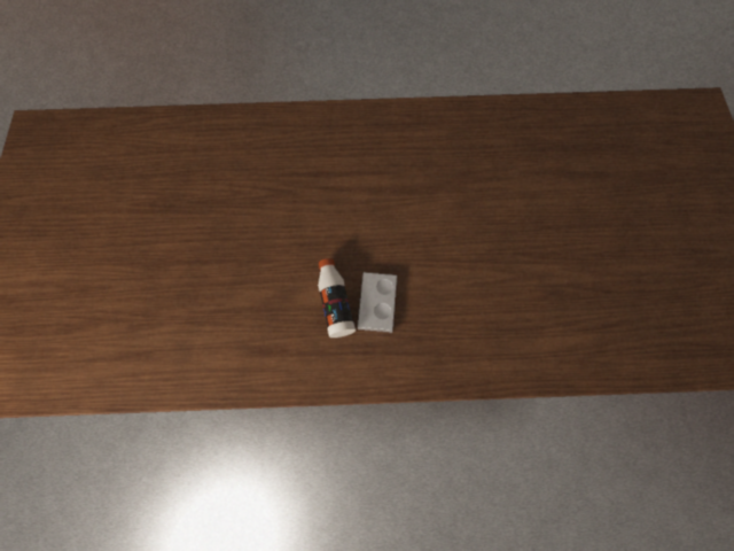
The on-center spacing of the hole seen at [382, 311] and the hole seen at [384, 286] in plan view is 4.8 cm.
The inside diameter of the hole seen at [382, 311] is 3.2 cm.
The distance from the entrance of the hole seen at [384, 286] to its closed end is 0.7 cm.
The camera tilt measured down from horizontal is 71°.
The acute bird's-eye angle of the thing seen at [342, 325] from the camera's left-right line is 76°.
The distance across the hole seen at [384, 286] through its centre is 3.2 cm.
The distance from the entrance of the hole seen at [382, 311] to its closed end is 0.8 cm.
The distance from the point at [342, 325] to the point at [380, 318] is 8.2 cm.
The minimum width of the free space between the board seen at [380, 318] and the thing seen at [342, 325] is 0.7 cm.
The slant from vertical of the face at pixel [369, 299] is 89°.
